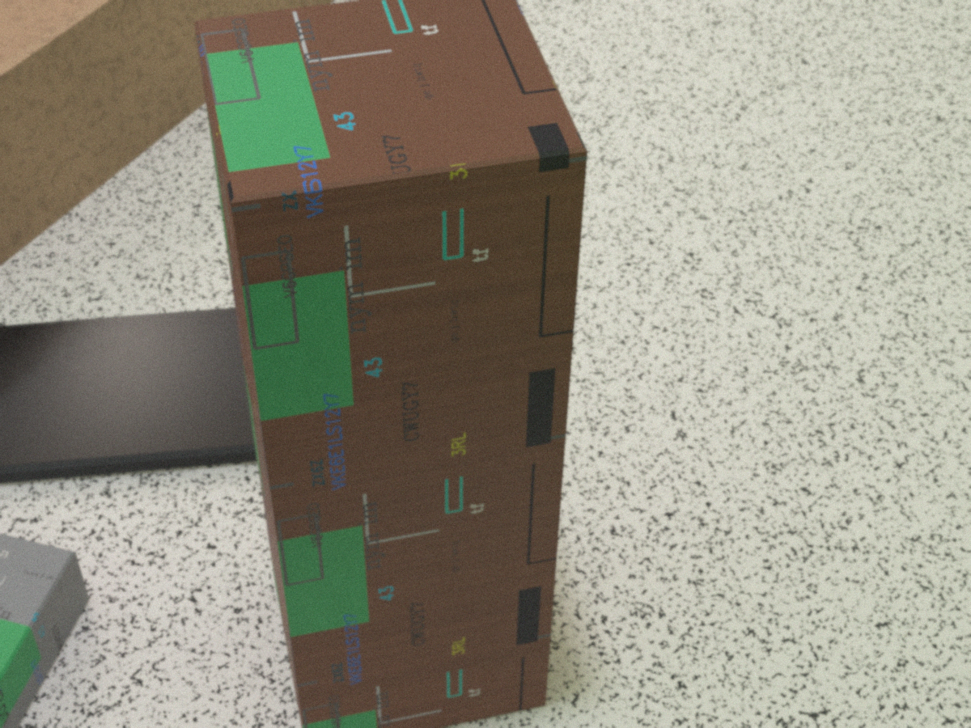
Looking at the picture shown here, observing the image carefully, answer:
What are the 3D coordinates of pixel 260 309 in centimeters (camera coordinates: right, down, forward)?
(-4.7, -1.1, 32.1)

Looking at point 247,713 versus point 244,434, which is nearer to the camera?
point 247,713

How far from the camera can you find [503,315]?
339 millimetres

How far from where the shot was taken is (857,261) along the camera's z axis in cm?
60.2

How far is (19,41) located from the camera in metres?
0.693

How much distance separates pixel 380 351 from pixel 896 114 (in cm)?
40.1

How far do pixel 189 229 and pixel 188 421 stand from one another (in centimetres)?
11.1

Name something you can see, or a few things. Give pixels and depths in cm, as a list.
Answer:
- box [402, 341]: 33.7 cm

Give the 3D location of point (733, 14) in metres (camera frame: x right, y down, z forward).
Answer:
(0.116, -0.163, 0.721)

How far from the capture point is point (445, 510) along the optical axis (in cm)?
38.3

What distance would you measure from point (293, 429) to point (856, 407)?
26.6 cm

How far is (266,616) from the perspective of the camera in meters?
0.484

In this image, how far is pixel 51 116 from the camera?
23.06 inches

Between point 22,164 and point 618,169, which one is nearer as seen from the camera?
point 22,164

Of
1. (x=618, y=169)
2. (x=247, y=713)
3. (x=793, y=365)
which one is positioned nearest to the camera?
(x=247, y=713)

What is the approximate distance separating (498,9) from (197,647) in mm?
230

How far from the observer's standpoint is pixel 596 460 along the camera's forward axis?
53.0 centimetres

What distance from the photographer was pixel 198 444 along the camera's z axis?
522 mm
